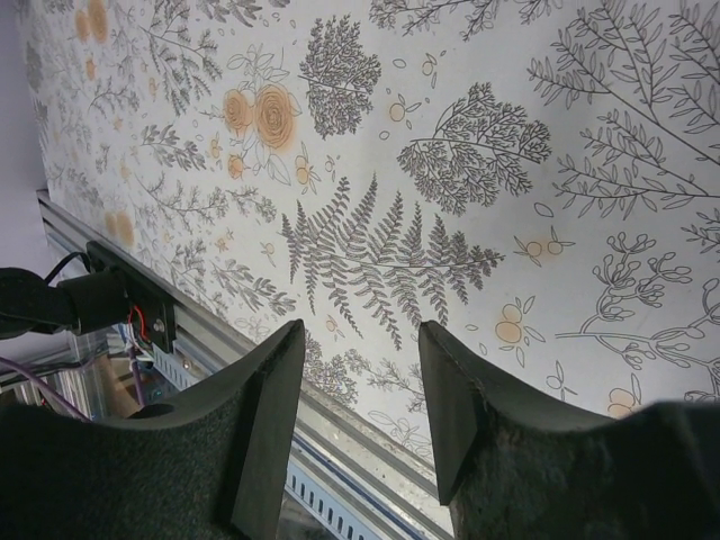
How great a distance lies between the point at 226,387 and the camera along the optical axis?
87 mm

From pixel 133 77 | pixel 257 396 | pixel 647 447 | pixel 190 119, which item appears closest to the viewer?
pixel 647 447

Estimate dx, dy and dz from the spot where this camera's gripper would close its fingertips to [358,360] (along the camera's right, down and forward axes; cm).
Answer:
(-0.3, 3.7, 13.9)

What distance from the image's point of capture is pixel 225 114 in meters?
0.313

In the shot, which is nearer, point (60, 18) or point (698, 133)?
point (698, 133)

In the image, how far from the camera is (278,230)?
0.308 meters

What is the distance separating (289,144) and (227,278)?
140 mm

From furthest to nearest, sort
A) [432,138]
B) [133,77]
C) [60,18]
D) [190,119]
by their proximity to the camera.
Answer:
[60,18] → [133,77] → [190,119] → [432,138]

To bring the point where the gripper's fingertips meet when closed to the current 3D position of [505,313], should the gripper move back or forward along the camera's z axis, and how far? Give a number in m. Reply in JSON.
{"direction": "forward", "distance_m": 0.062}

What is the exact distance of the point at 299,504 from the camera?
1.273 feet

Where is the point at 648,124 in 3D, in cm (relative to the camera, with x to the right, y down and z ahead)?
(10.2, -5.4, 15.5)

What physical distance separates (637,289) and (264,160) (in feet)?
0.758

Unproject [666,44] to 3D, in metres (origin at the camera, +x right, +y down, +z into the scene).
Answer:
(0.102, -0.078, 0.147)

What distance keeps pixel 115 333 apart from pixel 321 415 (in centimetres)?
52.1

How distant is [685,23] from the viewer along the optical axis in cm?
14.2

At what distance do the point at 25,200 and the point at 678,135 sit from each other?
0.805 meters

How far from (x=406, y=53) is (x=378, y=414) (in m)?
0.213

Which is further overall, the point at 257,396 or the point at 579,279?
the point at 579,279

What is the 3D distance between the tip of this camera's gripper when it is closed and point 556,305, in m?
0.097

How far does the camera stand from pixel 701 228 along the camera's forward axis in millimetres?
153

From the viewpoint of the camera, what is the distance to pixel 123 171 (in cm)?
44.9

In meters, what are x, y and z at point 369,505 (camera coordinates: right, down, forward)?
(0.004, 0.168, 0.319)

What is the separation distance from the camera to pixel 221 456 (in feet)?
0.218

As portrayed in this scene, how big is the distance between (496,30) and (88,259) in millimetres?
561

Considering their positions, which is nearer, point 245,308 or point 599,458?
point 599,458

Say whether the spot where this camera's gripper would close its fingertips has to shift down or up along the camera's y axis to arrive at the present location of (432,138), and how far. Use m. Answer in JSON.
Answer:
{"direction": "up", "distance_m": 0.084}

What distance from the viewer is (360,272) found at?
0.266 meters
